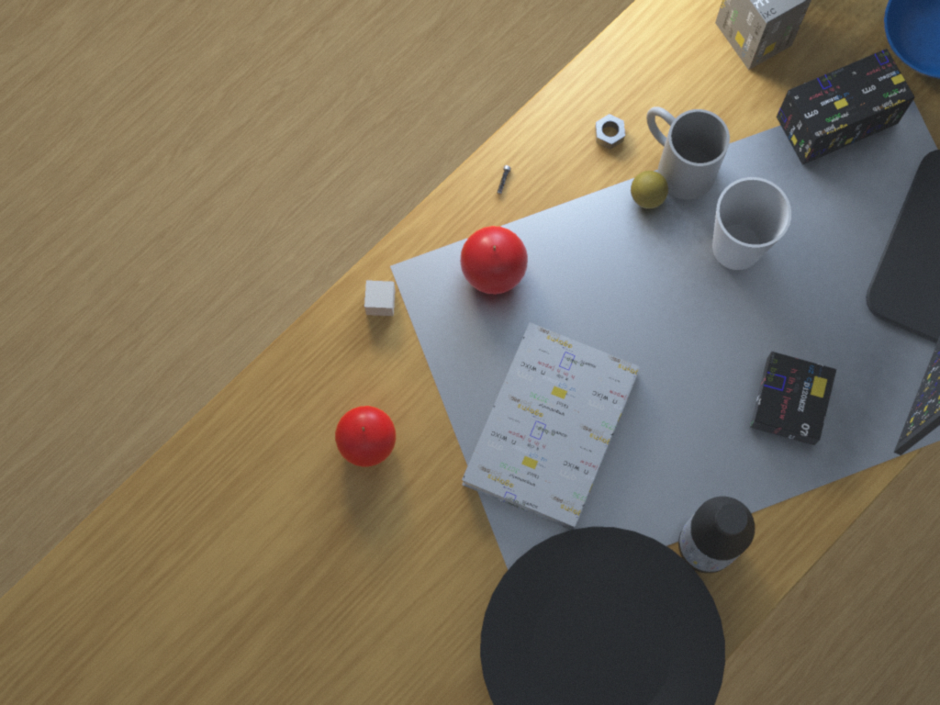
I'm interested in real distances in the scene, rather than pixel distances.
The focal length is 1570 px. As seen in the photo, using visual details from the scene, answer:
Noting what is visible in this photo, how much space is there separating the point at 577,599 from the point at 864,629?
0.920 m

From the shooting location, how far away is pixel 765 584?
1.685m

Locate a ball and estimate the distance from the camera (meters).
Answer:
(649, 189), 1.761 meters

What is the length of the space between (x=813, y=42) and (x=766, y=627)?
98.2 centimetres

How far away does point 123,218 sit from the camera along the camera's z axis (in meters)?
2.616

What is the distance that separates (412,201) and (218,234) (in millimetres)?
326

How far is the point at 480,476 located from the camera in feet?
5.536

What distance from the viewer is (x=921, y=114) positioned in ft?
6.003

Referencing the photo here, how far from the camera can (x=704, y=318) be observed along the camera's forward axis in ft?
5.785

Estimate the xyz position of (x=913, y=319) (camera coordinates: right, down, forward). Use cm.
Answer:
(49.4, -3.6, 175.2)

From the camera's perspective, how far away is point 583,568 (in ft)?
5.514

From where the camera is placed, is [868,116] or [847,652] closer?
[868,116]

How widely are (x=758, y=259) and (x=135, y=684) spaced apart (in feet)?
2.680

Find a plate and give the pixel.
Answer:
[602, 625]

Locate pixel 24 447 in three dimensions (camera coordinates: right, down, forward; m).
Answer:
(-0.711, 0.152, 2.512)

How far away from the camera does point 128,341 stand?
8.395ft

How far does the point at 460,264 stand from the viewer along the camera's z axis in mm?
1781

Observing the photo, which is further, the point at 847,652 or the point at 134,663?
the point at 847,652
